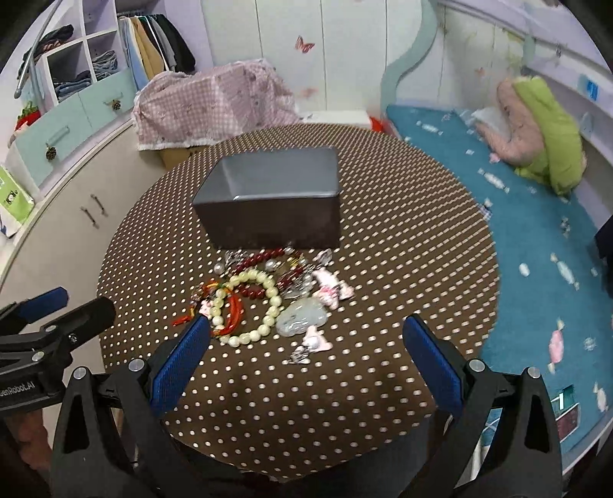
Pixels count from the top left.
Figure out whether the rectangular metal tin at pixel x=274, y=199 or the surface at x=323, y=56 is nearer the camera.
the rectangular metal tin at pixel x=274, y=199
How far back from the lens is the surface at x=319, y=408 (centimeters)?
14.6 centimeters
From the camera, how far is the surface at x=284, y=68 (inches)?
47.4 inches
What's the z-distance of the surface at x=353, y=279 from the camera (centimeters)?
21.7 centimeters
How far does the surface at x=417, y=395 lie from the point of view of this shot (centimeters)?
14.1 centimeters
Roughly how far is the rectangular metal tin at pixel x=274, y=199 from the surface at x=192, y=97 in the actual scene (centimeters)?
93.4 centimeters
